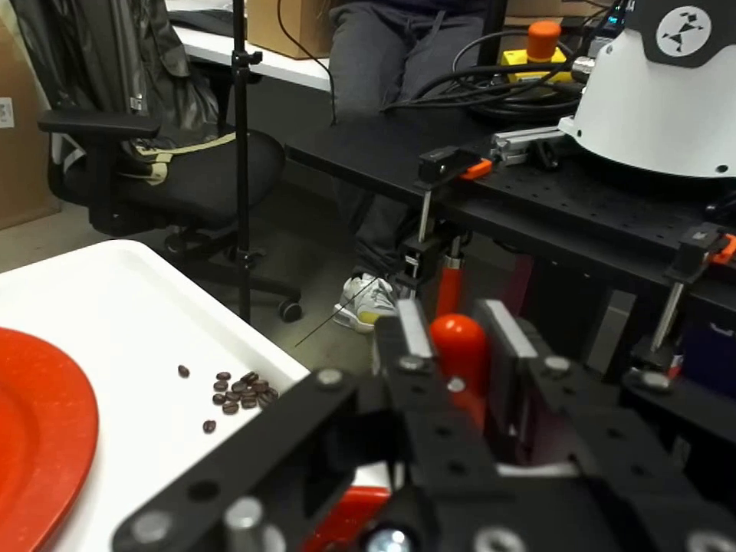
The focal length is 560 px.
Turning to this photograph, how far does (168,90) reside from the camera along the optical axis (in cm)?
144.3

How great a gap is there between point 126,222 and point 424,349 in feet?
4.284

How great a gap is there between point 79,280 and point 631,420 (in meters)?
0.476

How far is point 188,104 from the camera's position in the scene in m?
1.483

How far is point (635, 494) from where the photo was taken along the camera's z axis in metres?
0.085

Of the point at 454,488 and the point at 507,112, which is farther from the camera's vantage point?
the point at 507,112

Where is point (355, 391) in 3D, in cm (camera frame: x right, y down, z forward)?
(-0.3, 2.4, 11.9)

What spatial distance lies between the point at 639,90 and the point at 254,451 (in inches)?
20.19

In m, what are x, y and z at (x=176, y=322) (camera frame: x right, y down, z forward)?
(-0.157, 0.038, 0.454)

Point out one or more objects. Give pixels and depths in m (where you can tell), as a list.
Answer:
- bowl (353,511)
- spoon (459,349): 0.151 m

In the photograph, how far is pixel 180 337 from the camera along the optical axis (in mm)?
439

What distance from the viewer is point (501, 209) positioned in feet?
1.640

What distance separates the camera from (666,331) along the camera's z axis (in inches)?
15.99

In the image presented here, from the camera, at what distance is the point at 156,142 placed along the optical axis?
53.91 inches

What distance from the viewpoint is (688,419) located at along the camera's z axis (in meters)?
0.113

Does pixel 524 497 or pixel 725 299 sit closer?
pixel 524 497

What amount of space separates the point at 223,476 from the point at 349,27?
4.256ft

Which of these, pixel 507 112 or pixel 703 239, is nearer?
pixel 703 239
